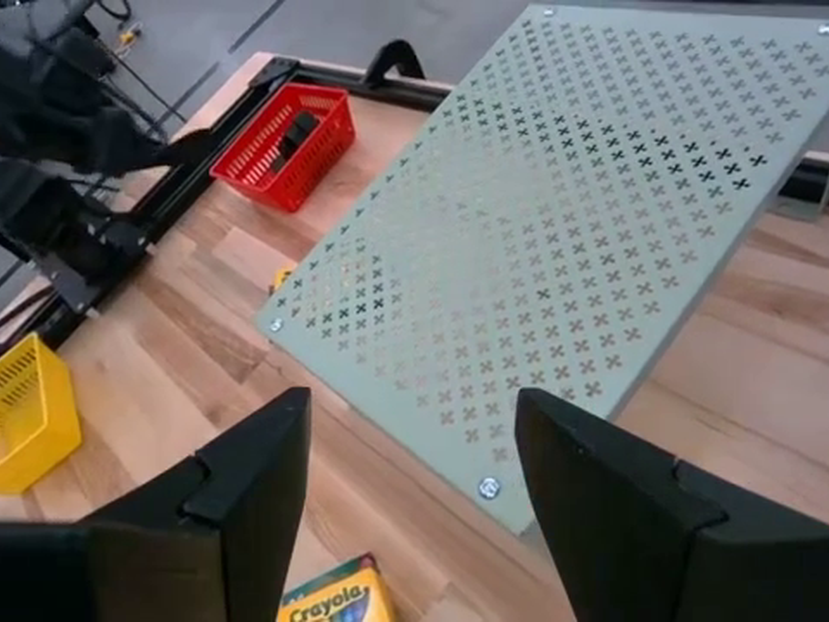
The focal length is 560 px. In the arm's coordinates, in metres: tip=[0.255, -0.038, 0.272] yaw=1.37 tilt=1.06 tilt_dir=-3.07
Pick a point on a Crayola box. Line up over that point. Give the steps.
Crayola box: pixel (344, 596)
Where the gripper would land: (556, 572)
Offset right in the picture ≈ -0.145 m
Offset up in the picture ≈ 0.019 m (measured parallel to the ground, though from here the point appears below the landing spot)
Picture right, in the arm's axes = (cos(yaw), sin(yaw)) = (cos(1.37), sin(1.37)) = (0.199, 0.980)
Picture up, in the arm's axes = (-sin(yaw), cos(yaw)) = (-0.980, 0.199)
Move = offset right × picture right + offset up × picture up = -0.145 × (0.199, 0.980) + 0.019 × (-0.980, 0.199) = (-0.047, -0.138) m
Target = tip + move = (0.255, -0.038) + (-0.047, -0.138) = (0.208, -0.176) m
Length of the move = √((-0.047)² + (-0.138)²) = 0.146 m
Already lined up (within 0.02 m)? 0.146 ≥ 0.02, so no
